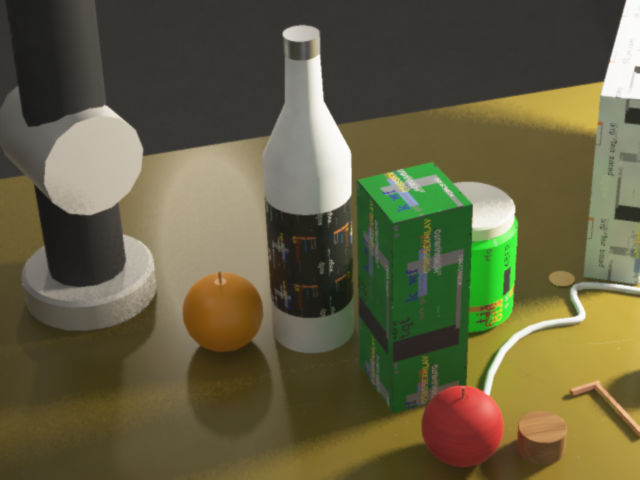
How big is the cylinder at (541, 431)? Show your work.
Real size ≈ 4.4 cm
Opposite edges: (539, 463), (543, 411)
Size in pixels = √((543 - 539)² + (463 - 411)²) = 52 px
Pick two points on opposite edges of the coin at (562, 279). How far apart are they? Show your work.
Real size ≈ 2.4 cm
Opposite edges: (549, 279), (574, 279)
Size in pixels = 574 - 549 = 25 px
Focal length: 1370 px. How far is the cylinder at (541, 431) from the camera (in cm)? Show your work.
Depth = focal length × real size / size in pixels = 1370 × 4.4 / 52 = 115.9 cm
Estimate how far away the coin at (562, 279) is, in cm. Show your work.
Depth = focal length × real size / size in pixels = 1370 × 2.4 / 25 = 131.5 cm
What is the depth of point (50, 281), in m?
1.30
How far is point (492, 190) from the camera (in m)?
1.26
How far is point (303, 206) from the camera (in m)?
1.17
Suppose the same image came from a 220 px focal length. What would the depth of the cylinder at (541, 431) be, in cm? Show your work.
Depth = focal length × real size / size in pixels = 220 × 4.4 / 52 = 18.6 cm
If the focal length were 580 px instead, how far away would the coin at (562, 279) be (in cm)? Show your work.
Depth = focal length × real size / size in pixels = 580 × 2.4 / 25 = 55.7 cm
